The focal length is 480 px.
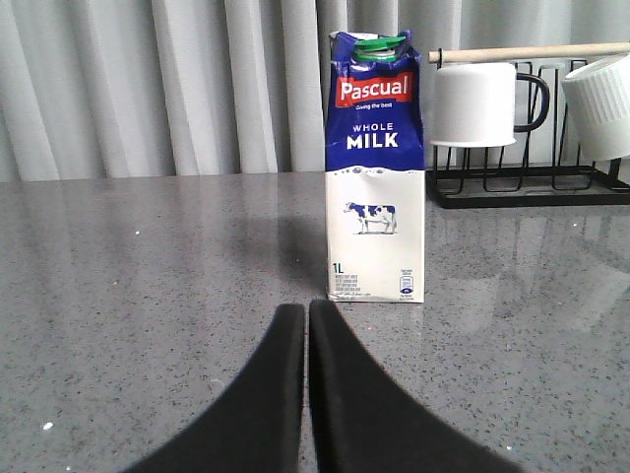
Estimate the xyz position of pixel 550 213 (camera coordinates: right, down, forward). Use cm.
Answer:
(27.0, -0.1, 55.8)

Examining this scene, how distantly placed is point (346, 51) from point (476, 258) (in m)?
0.232

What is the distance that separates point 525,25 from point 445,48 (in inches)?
4.58

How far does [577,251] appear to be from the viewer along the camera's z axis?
18.06 inches

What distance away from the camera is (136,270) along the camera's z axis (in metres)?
0.458

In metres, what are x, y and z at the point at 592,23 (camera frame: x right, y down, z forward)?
(0.400, -0.277, 0.704)

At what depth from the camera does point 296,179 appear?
738 mm

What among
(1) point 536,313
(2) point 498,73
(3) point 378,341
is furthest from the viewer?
(2) point 498,73

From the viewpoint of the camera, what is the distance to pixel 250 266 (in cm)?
45.4

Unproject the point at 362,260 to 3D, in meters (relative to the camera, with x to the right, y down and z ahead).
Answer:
(0.036, 0.035, 0.370)

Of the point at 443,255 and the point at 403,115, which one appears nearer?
the point at 403,115

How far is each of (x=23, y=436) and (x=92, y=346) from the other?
0.083 m

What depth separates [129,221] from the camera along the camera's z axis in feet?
1.945

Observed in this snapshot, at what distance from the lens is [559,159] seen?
2.215 feet

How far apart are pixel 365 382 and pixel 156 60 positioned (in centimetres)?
76.8

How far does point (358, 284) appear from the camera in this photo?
37.6 centimetres

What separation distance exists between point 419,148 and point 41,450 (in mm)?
289

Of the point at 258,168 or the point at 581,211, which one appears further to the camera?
the point at 258,168

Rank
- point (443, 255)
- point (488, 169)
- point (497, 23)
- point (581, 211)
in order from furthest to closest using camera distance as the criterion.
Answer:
point (497, 23)
point (488, 169)
point (581, 211)
point (443, 255)

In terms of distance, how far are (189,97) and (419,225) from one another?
51.0 cm

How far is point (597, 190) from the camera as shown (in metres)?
0.599

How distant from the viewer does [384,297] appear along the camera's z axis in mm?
377

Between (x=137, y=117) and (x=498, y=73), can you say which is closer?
(x=498, y=73)
